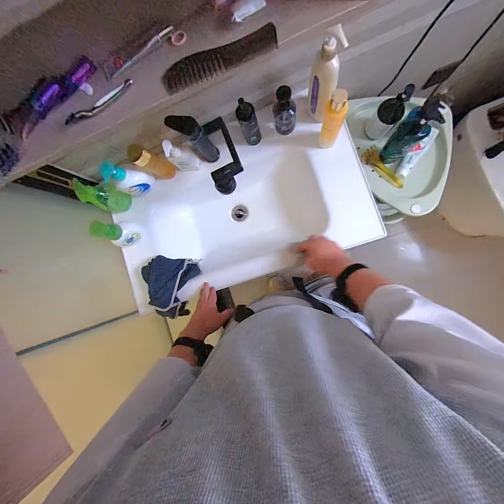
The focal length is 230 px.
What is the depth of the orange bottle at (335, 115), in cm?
56.9
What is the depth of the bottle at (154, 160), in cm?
67.1
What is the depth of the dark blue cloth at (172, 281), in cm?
75.3
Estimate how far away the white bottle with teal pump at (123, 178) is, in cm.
66.9
